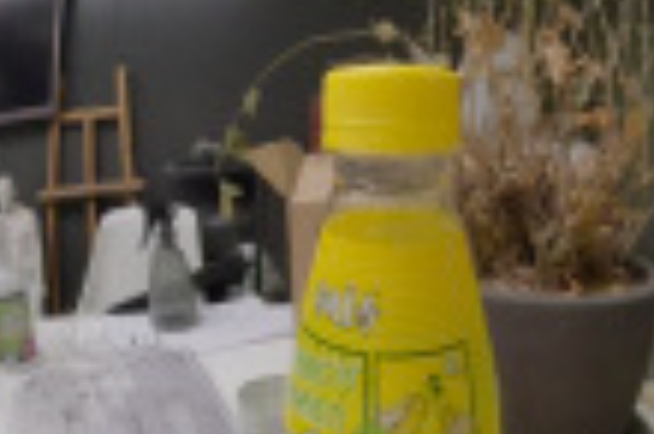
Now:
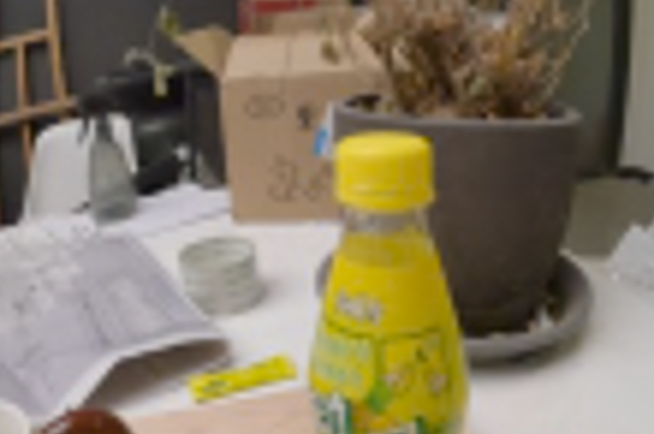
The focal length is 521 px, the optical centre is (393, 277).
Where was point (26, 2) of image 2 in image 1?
[98, 73]
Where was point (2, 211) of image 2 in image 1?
[62, 286]
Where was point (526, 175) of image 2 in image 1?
[605, 352]
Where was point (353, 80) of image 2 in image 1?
hidden
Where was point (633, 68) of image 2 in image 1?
out of view
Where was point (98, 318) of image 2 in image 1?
out of view
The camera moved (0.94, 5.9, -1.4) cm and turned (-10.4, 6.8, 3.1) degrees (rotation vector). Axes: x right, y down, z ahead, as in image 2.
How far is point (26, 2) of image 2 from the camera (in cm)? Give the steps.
In image 1: (98, 73)
Lens distortion: too large to triangulate
Depth by eye ~ 158.0 cm
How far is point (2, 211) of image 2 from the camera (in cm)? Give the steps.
In image 1: (62, 286)
Lens distortion: too large to triangulate
Depth by eye ~ 189.2 cm
